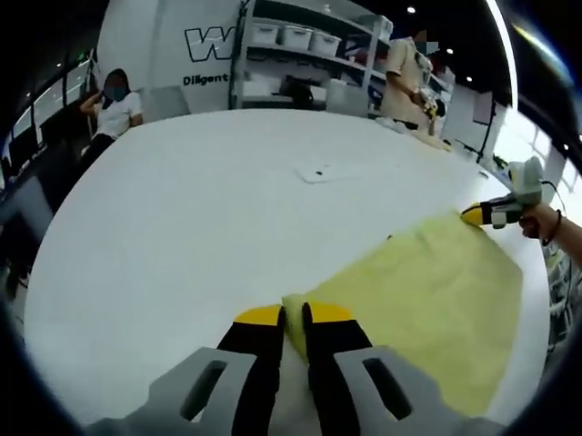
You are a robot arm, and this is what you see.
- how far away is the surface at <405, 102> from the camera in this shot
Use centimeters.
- About 101.1cm.
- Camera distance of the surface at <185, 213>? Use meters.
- About 0.184m.
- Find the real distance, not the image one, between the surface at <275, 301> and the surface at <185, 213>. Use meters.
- About 0.134m.
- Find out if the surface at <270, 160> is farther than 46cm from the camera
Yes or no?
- No.
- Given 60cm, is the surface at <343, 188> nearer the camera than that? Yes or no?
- Yes.
